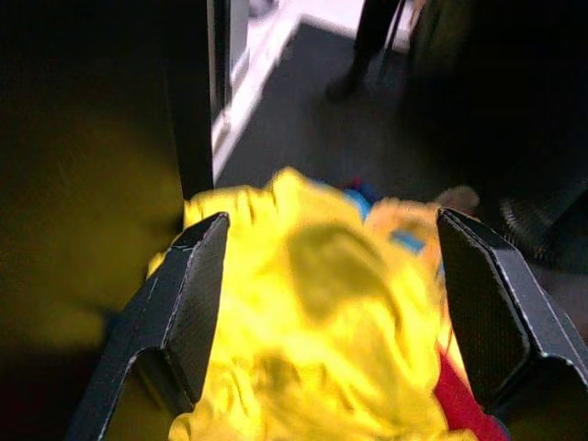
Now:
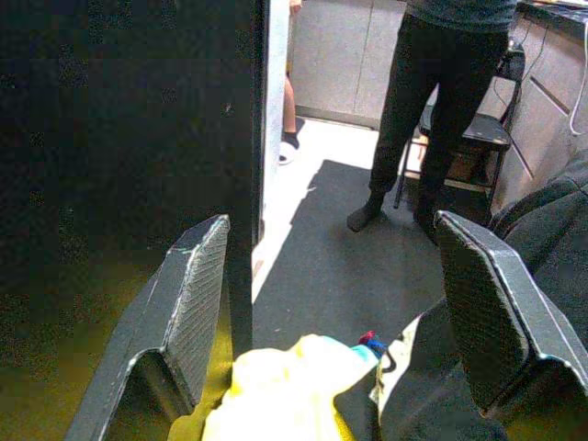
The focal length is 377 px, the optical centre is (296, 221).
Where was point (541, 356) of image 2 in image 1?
on the gripper
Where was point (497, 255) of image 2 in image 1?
on the gripper
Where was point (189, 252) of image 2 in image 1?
on the gripper
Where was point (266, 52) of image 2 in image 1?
out of view
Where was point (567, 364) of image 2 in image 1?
on the gripper
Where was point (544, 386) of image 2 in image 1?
on the gripper
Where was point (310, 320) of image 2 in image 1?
hidden
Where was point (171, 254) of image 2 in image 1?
on the gripper
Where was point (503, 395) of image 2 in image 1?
on the gripper
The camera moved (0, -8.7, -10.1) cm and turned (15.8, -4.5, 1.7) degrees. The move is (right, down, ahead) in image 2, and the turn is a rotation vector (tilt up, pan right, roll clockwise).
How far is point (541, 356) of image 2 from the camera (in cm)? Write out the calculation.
In image 1: it moves with the camera, so can't triangulate
Depth by eye ≈ 6.3 cm
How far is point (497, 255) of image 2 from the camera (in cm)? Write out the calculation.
In image 1: it moves with the camera, so can't triangulate
Depth by eye ≈ 7.9 cm
